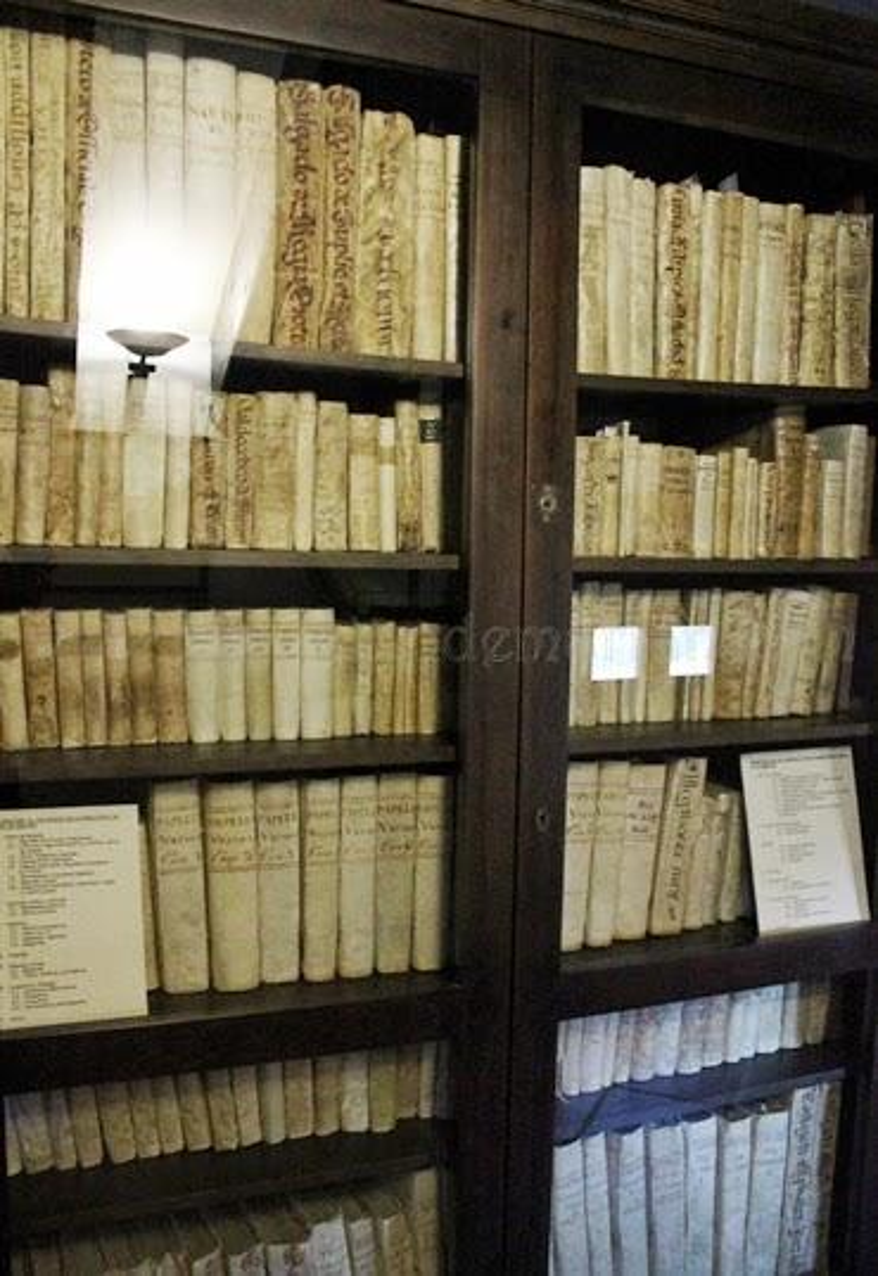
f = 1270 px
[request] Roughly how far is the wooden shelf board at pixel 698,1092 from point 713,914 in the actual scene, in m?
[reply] 0.29
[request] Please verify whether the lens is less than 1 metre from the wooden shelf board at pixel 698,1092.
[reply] No.
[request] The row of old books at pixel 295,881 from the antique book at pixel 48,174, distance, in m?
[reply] 0.94
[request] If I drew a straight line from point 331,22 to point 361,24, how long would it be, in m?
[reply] 0.04
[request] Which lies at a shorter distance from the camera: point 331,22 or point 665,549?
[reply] point 331,22
